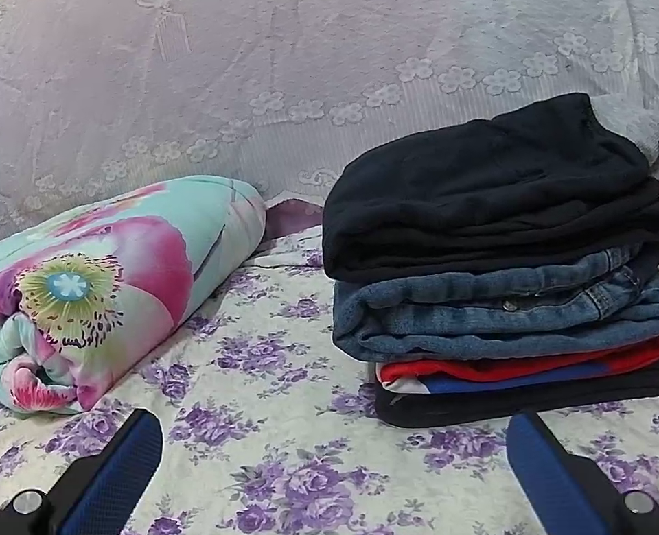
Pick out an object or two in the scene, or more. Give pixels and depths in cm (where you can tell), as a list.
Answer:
- bed (310, 506): 18.6 cm
- folded floral quilt (84, 293): 27.6 cm
- lace-draped headboard (269, 19)

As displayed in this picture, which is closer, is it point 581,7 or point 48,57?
point 581,7

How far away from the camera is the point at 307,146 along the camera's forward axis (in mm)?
597

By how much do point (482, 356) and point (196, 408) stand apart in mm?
192

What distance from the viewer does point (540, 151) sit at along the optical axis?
25.9 cm

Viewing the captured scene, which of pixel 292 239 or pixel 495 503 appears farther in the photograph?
pixel 292 239

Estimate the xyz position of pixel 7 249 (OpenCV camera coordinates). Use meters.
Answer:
(-0.399, -0.031, 0.414)

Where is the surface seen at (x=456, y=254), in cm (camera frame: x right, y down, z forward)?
(7.0, -0.8, 22.5)

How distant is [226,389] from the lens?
295 millimetres

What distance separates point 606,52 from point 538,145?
0.364 metres

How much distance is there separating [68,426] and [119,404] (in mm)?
42

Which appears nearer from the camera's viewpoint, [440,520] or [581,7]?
[440,520]

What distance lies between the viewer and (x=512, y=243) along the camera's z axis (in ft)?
0.710

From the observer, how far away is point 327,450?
22.4 cm

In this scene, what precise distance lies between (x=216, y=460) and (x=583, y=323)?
0.234 m

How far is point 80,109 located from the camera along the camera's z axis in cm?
59.0

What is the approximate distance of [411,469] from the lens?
0.203 metres

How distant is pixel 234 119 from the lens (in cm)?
59.1
